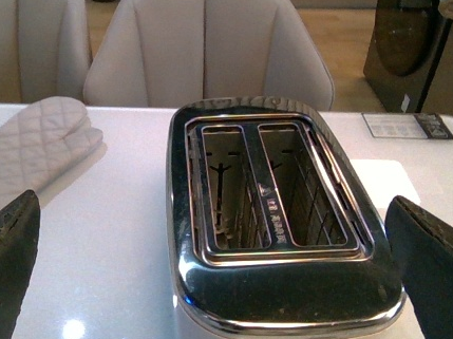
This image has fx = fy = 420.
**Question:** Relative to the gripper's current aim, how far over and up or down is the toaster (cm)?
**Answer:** Right 5.9 cm, down 14.9 cm

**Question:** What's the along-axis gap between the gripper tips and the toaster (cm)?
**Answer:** 10.2 cm

